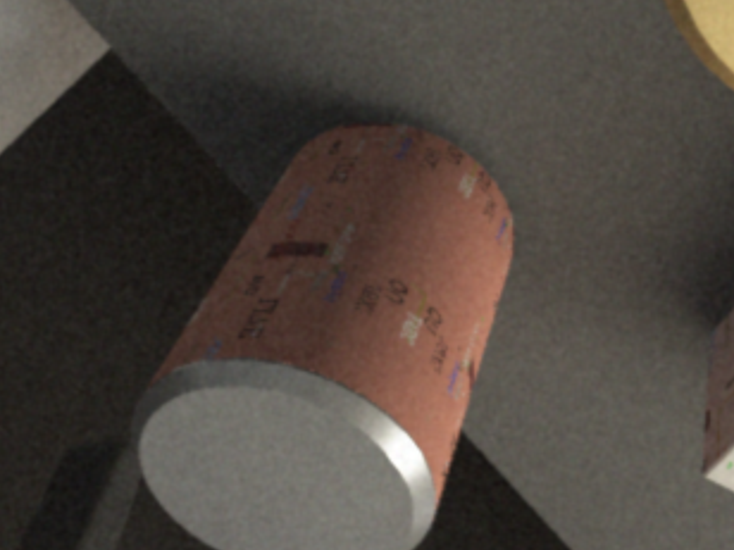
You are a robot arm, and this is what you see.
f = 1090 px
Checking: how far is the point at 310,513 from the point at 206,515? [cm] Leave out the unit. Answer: 3
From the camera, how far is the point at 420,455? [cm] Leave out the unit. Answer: 25
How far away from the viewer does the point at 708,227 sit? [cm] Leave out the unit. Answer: 32
